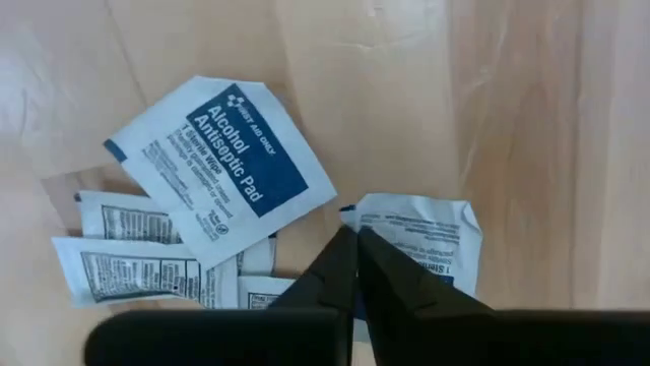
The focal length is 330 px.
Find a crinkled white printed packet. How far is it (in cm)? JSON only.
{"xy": [213, 150], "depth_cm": 8.0}
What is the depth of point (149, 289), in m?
0.094
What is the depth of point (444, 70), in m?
0.074
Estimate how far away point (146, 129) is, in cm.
7.9
